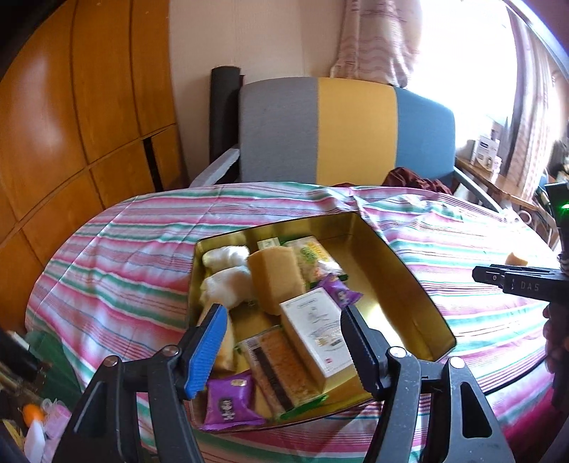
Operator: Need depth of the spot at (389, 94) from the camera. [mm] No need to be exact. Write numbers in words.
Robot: Seven hundred forty-nine millimetres.
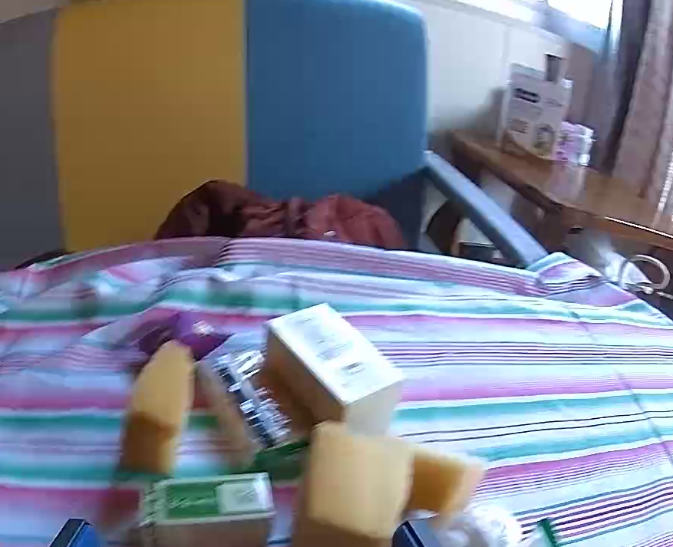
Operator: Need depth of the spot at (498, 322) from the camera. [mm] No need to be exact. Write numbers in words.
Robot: Four hundred seventy-five millimetres.
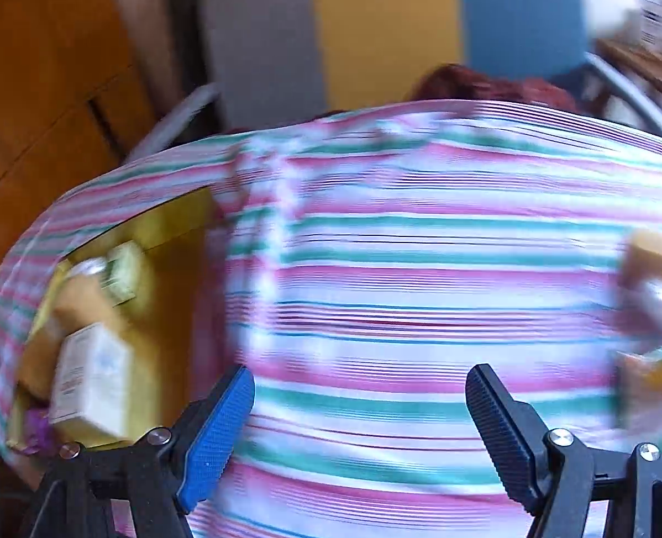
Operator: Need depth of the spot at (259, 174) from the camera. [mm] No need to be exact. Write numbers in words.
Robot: Four hundred one millimetres.
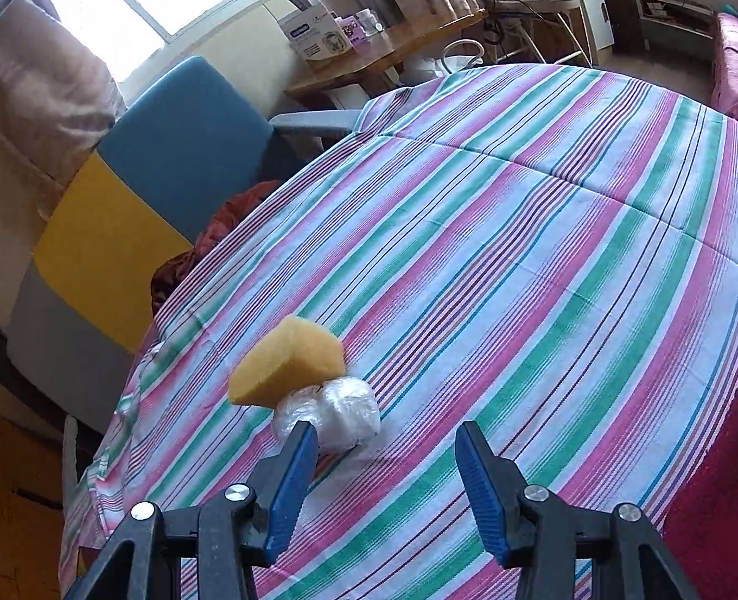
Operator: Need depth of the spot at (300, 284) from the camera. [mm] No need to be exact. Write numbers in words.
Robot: Three hundred sixteen millimetres.
